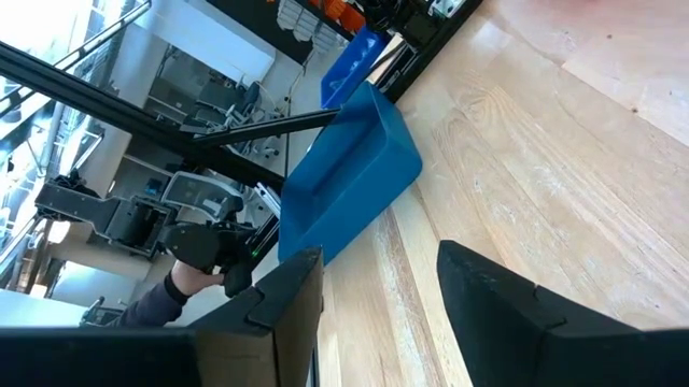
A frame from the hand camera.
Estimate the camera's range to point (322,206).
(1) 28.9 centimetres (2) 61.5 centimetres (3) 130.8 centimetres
(2)
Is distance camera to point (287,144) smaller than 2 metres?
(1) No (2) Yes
(1)
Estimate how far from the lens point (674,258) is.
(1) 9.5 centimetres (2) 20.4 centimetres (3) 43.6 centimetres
(2)
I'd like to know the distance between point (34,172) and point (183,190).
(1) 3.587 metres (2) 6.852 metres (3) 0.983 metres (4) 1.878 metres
(4)
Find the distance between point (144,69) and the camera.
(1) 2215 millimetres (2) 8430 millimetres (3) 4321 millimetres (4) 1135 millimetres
(3)
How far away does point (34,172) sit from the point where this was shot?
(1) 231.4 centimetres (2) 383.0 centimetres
(2)
